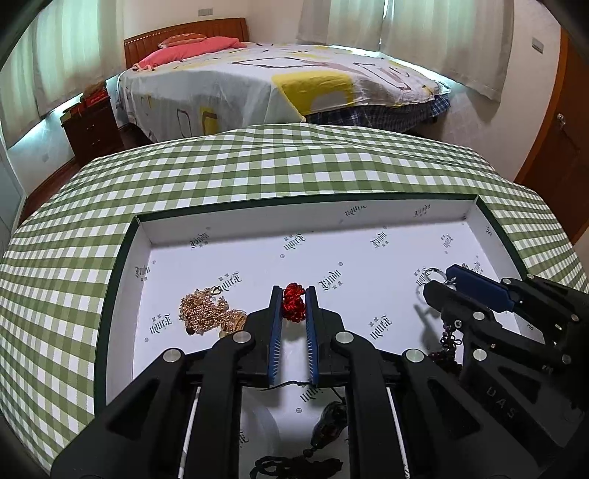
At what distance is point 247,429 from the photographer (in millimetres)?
92

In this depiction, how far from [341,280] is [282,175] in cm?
13.3

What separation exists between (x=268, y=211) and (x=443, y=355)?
161 millimetres

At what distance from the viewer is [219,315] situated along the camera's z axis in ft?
0.448

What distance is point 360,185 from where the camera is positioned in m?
0.231

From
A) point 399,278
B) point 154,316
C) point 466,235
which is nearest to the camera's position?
point 154,316

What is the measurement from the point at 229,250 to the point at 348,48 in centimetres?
184.8

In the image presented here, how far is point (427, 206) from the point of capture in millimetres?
186

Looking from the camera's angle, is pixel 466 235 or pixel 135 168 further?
pixel 135 168

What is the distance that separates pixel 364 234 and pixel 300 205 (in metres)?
0.062

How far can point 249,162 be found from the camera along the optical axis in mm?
253

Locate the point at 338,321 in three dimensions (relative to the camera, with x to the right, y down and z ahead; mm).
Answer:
(18, 34, 87)

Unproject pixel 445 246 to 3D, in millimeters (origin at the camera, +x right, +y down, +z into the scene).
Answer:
(143, 8, 182)

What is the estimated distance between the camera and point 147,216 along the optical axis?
150mm

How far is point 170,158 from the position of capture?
0.853 feet

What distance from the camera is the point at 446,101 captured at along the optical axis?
0.944m
